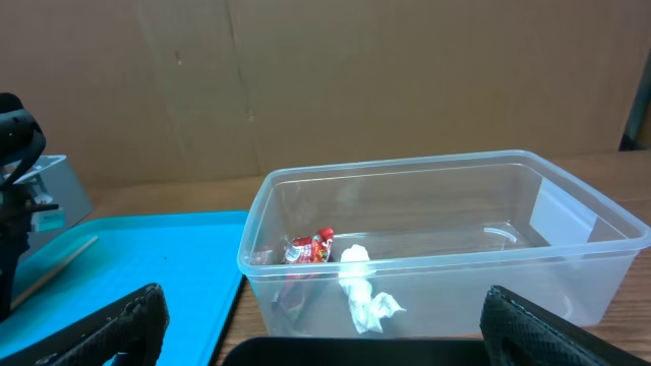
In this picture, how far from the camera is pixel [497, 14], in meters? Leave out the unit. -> 0.518
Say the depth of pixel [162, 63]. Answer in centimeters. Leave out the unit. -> 56.1
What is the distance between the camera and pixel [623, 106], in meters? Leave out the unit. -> 0.577
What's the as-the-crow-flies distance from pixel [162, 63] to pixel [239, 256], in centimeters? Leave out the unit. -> 44.8
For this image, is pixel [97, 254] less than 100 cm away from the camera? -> Yes
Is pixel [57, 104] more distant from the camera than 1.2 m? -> No
